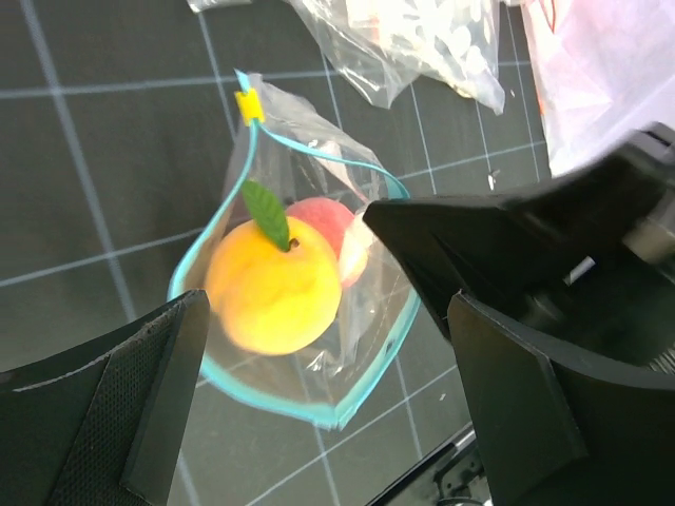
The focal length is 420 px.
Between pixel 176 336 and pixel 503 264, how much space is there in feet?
0.388

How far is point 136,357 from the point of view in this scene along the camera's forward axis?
0.310ft

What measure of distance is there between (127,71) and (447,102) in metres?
0.326

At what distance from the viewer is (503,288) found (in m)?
0.159

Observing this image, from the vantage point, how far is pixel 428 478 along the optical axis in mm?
431

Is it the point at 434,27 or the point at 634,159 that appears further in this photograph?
the point at 434,27

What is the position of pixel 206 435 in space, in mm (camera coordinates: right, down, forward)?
(-98, 134, 306)

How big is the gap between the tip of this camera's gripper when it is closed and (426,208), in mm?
64

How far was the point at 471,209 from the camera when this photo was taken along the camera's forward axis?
0.159 meters

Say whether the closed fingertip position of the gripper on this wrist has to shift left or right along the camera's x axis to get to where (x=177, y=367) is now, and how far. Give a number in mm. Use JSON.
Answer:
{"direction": "left", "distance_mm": 43}

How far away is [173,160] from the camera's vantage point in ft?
0.975

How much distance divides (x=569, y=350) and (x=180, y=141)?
287 millimetres

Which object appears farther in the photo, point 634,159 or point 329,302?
point 329,302

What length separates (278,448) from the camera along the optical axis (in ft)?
1.110

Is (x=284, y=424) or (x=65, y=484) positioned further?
(x=284, y=424)

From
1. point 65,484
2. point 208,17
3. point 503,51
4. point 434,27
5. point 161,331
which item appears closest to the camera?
point 65,484

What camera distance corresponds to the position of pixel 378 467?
397 millimetres

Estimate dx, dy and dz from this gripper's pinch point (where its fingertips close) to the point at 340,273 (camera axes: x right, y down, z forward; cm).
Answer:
(0.4, -0.8, 7.8)

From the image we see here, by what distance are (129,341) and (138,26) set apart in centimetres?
27.5

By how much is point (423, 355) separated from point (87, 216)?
1.081 feet

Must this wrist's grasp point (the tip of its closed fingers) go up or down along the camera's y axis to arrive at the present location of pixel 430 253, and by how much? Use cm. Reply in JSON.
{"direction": "up", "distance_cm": 1.9}

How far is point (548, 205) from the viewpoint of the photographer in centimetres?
13.3

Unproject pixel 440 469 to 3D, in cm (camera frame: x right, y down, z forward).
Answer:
(10.9, 22.9, 43.9)

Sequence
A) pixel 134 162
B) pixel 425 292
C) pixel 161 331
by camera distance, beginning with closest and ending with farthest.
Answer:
pixel 161 331, pixel 425 292, pixel 134 162

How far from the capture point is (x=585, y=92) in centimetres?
55.3

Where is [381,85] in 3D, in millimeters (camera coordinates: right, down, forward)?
(40, -160, 389)

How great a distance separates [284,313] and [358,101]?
0.842 feet
